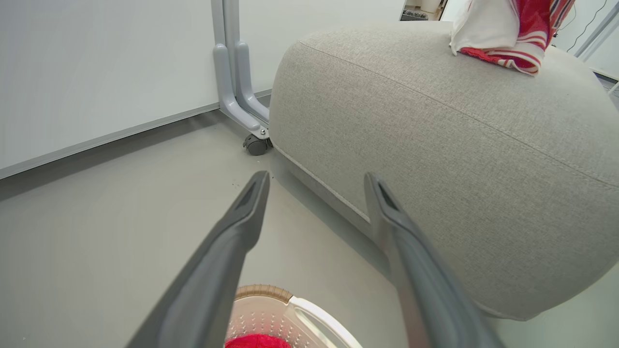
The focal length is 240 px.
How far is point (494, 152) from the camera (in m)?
0.252
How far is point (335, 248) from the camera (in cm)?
47.8
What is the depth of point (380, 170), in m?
0.338
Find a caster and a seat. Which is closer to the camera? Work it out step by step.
Caster: at (255, 143), depth ~ 62.8 cm
Seat: at (434, 144), depth ~ 28.2 cm
Compare the depths: 28.2 < 62.8
Answer: seat
